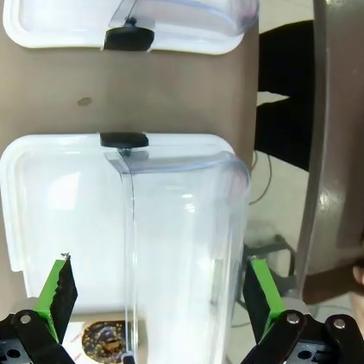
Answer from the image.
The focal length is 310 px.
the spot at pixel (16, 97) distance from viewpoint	34.3 cm.
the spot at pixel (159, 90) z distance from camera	39.4 cm.
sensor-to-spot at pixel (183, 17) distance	37.3 cm.
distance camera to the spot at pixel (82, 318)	41.1 cm.
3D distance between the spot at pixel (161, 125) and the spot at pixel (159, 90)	4.7 cm.
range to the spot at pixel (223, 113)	42.6 cm.
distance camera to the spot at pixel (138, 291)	44.8 cm.
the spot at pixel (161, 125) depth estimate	40.6 cm.
